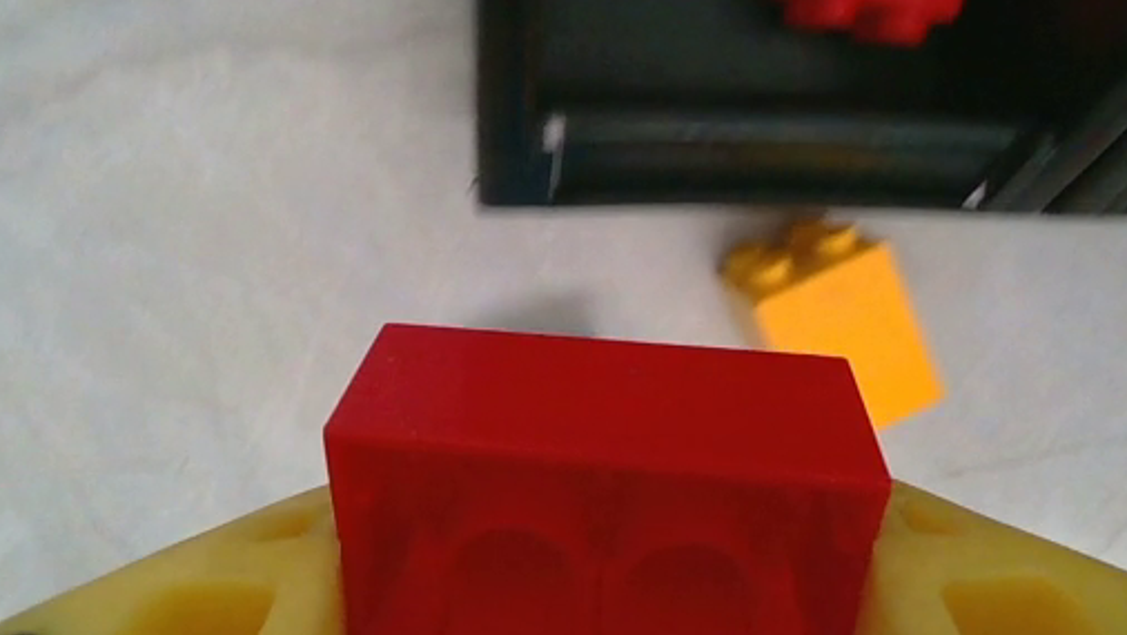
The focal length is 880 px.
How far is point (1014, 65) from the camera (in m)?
0.179
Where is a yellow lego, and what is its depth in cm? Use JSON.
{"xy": [820, 292], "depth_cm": 18.3}
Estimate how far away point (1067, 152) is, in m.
0.166
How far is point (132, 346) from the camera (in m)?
0.197
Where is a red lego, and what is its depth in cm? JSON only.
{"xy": [598, 531], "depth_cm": 7.2}
